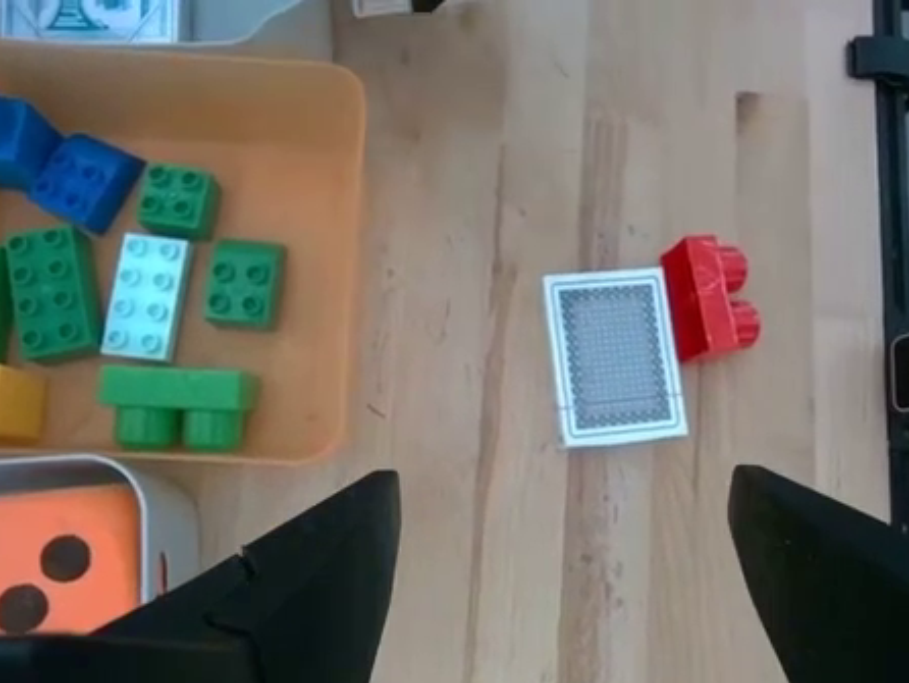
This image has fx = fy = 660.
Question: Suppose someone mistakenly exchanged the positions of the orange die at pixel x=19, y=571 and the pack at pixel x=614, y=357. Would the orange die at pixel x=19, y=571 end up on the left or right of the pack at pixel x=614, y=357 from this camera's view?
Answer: Right.

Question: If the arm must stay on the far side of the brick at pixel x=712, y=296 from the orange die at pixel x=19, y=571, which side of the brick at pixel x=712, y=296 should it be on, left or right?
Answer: Right.

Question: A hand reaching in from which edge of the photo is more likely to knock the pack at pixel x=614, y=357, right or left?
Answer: Right.

